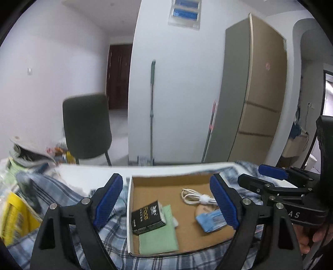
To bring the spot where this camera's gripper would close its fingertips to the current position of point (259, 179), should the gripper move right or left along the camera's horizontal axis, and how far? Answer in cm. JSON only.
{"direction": "right", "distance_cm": 11.8}

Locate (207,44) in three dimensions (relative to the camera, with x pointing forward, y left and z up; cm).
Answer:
(100.5, -42.4, 99.7)

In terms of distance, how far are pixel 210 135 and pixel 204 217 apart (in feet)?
4.487

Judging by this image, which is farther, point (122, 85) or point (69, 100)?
point (122, 85)

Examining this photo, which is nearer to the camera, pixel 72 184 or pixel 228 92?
pixel 72 184

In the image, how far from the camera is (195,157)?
5.214 ft

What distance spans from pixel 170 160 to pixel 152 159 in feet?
0.742

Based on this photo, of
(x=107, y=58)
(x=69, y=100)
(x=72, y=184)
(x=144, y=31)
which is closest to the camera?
(x=72, y=184)

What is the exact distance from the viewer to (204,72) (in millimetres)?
1145

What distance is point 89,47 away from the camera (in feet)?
6.054

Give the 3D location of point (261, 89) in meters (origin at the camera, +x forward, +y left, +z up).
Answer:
(0.753, -0.761, 0.407)

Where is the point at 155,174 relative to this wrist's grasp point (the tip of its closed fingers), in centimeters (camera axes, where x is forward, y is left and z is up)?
(24.5, 3.3, -6.9)

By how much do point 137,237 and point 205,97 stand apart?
4.393ft

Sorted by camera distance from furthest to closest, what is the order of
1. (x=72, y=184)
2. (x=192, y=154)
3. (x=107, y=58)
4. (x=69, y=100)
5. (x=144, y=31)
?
(x=107, y=58), (x=192, y=154), (x=144, y=31), (x=69, y=100), (x=72, y=184)

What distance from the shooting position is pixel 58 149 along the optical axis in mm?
1266

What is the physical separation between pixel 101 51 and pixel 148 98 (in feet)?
9.245

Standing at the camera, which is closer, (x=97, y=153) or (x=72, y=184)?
(x=72, y=184)

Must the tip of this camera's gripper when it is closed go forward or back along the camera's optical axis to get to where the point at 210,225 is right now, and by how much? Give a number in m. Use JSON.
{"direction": "forward", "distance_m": 0.053}

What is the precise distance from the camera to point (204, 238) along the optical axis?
19.6 centimetres

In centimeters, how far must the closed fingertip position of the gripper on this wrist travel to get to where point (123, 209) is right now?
16.4

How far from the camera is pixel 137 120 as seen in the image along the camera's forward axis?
1.317 meters

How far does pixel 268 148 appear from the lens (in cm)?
102.8

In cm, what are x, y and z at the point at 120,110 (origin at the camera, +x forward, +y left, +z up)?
(380.2, 146.7, 96.0)

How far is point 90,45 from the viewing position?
185.1 centimetres

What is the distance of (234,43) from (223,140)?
99.0 centimetres

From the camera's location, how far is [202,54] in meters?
1.058

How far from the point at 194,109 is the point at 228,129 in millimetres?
430
